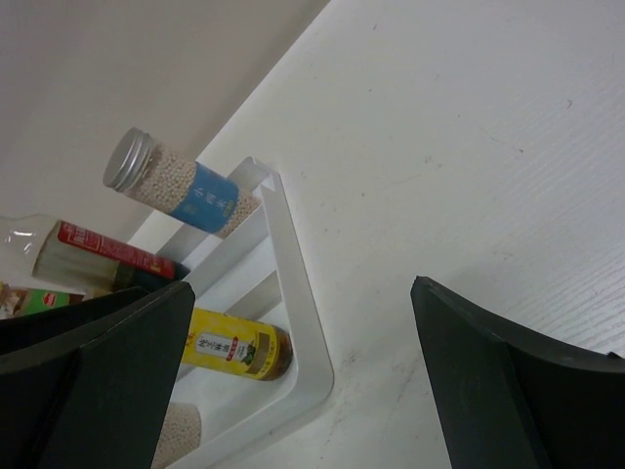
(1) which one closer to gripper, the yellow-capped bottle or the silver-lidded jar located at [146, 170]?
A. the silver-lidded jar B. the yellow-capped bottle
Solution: B
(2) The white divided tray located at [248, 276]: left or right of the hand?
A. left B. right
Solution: A
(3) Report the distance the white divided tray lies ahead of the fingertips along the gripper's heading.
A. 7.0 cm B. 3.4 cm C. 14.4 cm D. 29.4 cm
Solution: C
